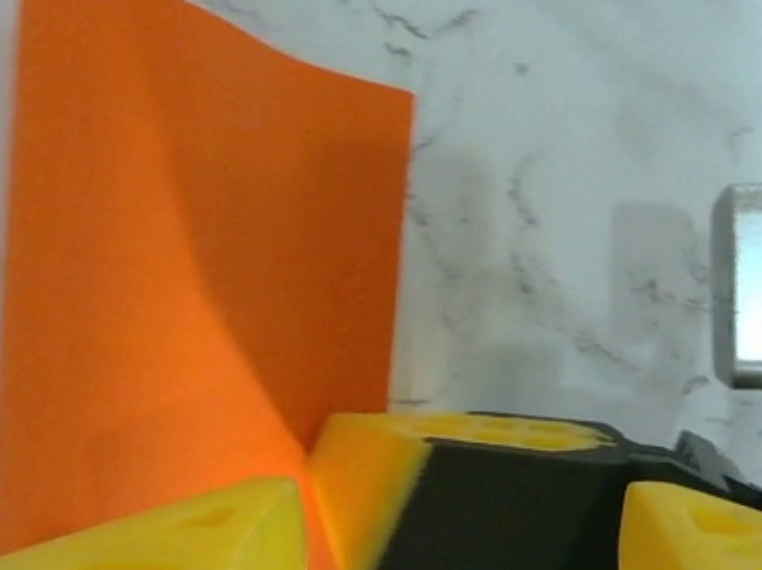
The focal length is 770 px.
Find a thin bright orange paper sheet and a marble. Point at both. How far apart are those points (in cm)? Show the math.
Thin bright orange paper sheet: pixel (208, 183), depth: about 16.1 cm
Marble: pixel (639, 12), depth: about 23.5 cm
Difference across the image: about 12.5 cm
Depth difference = 23.5 - 16.1 = 7.4 cm
Distance = sqrt(difference across the image^2 + depth difference^2) = sqrt(12.5^2 + 7.4^2) = 14.5 cm
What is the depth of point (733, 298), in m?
0.145
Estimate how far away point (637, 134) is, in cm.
23.9
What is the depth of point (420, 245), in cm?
19.4
